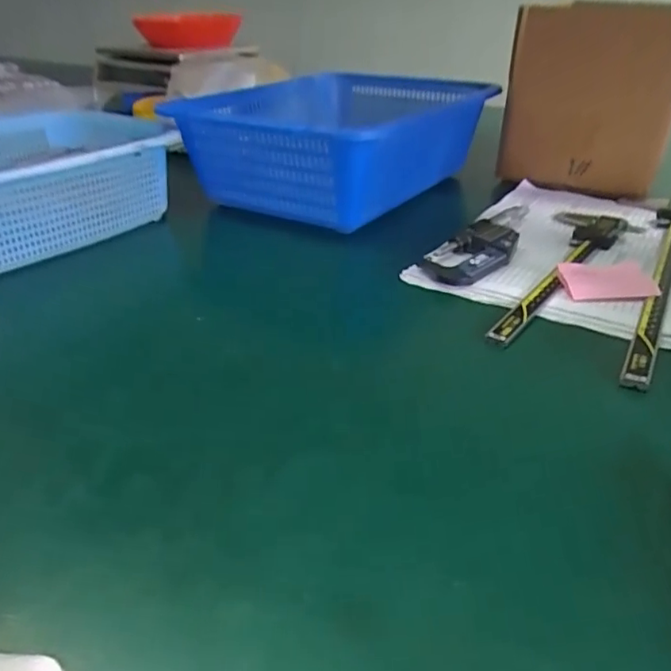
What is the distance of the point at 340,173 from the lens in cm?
52.9

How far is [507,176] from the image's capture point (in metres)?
0.692

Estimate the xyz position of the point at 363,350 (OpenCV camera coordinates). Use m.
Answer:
(0.026, 0.014, 0.542)

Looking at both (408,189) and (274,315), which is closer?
(274,315)

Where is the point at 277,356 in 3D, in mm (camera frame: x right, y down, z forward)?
(-58, 21, 574)

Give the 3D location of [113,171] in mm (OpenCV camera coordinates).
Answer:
(-192, -141, 498)

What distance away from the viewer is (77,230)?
1.673 feet

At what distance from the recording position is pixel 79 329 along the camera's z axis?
1.758ft

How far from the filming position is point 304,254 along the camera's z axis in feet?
1.809

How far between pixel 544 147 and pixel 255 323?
364mm

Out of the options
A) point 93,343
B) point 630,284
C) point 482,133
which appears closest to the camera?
point 630,284

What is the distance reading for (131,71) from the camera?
865 millimetres

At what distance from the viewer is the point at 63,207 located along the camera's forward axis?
0.483 metres

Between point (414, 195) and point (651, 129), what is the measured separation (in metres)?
0.257

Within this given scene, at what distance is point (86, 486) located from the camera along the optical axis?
0.573 m

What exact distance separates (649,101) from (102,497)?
0.676 meters

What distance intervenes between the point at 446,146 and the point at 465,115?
3.5 cm

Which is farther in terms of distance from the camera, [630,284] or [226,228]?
[226,228]

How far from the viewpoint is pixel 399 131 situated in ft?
1.600

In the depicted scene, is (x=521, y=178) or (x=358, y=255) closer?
(x=358, y=255)

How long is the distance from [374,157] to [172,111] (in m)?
0.198

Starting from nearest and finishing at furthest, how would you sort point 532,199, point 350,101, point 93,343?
1. point 93,343
2. point 532,199
3. point 350,101

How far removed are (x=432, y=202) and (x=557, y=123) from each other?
148 mm
